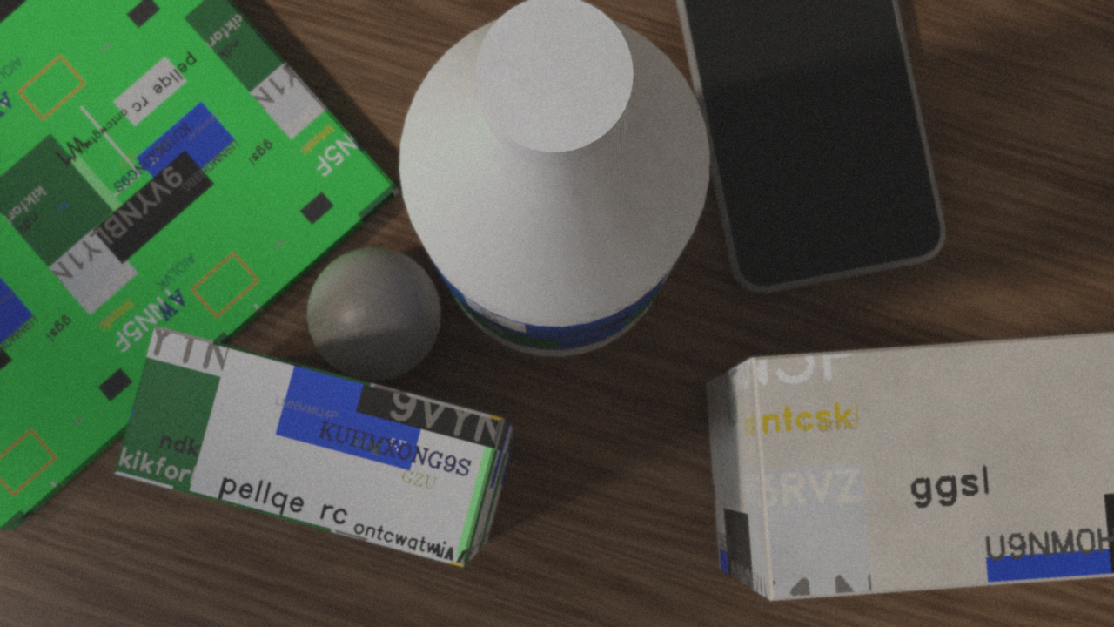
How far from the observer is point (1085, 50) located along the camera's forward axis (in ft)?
2.313

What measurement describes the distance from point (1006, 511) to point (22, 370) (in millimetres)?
328

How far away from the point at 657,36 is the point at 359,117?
0.103 meters

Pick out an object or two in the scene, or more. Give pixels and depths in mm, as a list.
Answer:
- box (315, 448): 519 mm

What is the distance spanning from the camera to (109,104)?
69.1 centimetres

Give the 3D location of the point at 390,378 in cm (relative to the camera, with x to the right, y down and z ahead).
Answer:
(-5.4, 2.1, 67.7)

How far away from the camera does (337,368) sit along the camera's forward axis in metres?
0.672

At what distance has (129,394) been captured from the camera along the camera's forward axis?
684 mm

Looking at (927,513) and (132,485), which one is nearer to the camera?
(927,513)

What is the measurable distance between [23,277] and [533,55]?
0.335 m

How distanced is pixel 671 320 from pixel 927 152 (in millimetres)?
101

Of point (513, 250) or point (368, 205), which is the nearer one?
point (513, 250)

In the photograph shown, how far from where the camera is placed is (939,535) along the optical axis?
0.528 m

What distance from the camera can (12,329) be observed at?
2.248 feet

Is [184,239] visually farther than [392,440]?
Yes

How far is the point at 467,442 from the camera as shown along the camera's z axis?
1.703 feet

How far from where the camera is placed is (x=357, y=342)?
25.89 inches

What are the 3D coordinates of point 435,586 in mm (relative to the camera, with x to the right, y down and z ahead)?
(-40, 90, 692)
